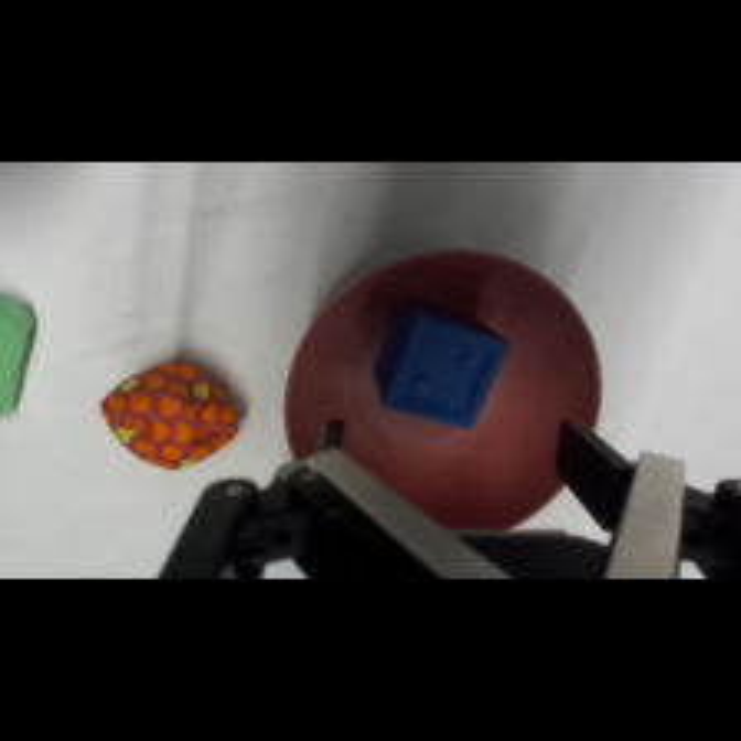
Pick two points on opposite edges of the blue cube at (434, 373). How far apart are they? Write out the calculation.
Actual size ≈ 5.9 cm
Edges: (418, 416), (457, 318)
Apparent size = √((457 - 418)² + (416 - 318)²) = 105 px
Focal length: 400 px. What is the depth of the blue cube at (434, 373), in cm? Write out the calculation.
Depth = focal length × actual size / apparent size = 400 × 5.9 / 105 = 22.5 cm
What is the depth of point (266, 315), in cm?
25.9
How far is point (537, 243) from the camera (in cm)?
25.8
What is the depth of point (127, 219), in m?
0.238
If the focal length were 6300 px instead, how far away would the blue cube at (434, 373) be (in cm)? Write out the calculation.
Depth = focal length × actual size / apparent size = 6300 × 5.9 / 105 = 354.0 cm
